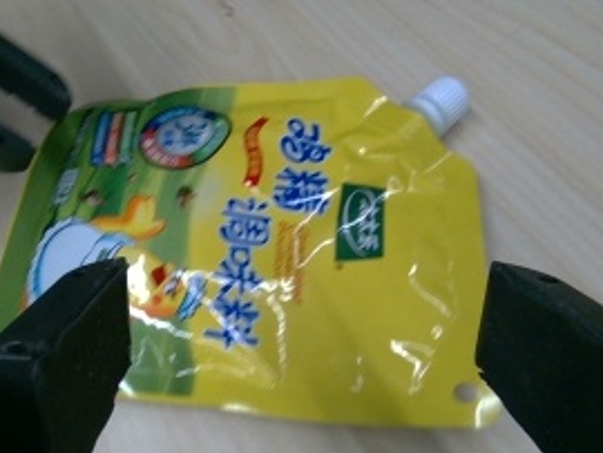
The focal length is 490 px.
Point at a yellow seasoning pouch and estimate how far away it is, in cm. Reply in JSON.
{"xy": [253, 251], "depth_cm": 18.9}
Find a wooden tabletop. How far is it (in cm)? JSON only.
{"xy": [588, 117], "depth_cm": 20.4}
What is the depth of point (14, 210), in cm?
24.6
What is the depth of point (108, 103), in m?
0.25
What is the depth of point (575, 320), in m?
0.07
